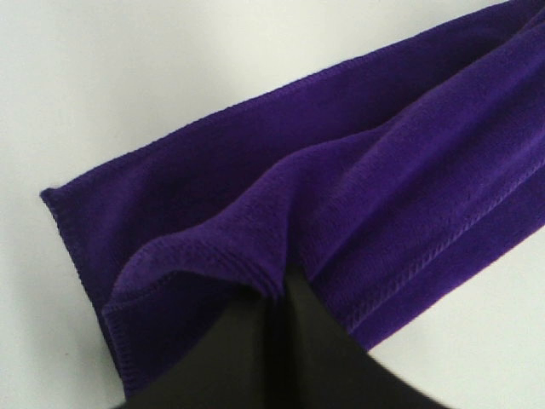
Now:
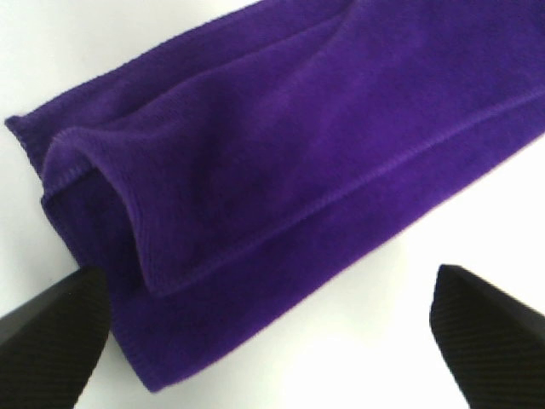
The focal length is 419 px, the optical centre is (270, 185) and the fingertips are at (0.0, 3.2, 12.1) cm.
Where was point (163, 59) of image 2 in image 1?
[189, 139]
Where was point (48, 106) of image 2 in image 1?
[80, 179]
